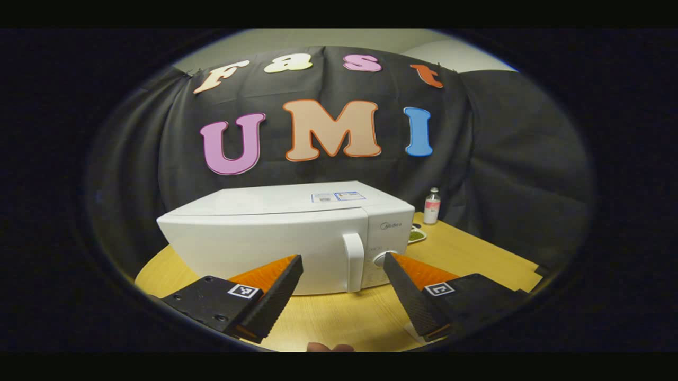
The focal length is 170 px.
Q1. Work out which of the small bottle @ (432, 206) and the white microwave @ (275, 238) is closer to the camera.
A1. The white microwave

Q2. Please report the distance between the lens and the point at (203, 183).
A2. About 53.6 cm

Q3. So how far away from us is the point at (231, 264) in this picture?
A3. About 19.5 cm

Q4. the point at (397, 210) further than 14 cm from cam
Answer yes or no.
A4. Yes

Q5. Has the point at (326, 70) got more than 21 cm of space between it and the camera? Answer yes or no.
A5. Yes

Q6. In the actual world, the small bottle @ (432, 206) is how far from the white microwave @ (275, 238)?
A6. About 58.7 cm

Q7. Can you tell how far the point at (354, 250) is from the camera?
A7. About 19.9 cm

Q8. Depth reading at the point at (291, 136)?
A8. About 57.1 cm

